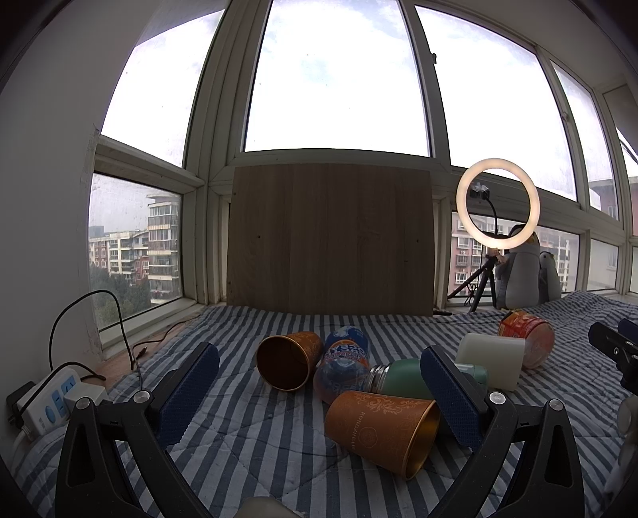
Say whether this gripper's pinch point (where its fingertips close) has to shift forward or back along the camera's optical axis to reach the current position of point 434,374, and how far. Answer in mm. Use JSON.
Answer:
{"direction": "back", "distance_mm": 39}

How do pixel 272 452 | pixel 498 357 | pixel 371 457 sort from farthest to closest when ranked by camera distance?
1. pixel 498 357
2. pixel 272 452
3. pixel 371 457

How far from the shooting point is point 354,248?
602 mm

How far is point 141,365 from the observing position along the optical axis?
28.1cm

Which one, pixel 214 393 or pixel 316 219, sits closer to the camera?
pixel 214 393

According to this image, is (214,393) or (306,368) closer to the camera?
(214,393)

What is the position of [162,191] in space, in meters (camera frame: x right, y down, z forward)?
(-0.418, -0.215, 0.526)

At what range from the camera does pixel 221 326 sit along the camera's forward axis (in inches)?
18.98

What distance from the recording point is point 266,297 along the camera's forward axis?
2.021 feet

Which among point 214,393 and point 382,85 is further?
point 382,85

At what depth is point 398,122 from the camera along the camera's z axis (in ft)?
2.096

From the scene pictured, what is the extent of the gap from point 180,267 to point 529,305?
1.090 m

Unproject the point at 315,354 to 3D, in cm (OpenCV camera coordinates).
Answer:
(-0.6, 10.3, 29.7)

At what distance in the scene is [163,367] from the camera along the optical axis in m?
0.290

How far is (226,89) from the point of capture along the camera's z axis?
0.604m

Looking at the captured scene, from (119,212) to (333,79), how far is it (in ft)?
2.403

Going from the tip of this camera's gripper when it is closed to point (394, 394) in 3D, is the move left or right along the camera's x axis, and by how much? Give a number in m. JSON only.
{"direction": "right", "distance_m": 0.071}

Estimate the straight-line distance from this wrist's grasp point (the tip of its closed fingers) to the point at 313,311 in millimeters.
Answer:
482

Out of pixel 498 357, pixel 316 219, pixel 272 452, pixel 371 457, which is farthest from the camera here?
pixel 316 219

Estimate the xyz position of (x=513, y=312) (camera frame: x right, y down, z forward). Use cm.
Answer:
(35.2, 7.3, 34.0)

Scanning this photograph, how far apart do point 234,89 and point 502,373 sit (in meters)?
0.968

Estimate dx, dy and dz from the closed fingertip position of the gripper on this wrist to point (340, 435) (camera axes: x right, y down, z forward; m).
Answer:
(0.017, 0.098, 0.038)

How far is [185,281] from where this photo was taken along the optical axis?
652 millimetres

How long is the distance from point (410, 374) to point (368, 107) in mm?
752

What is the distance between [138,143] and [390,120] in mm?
711

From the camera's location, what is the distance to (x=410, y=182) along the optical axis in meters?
0.597

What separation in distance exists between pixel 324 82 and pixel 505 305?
36.49 inches
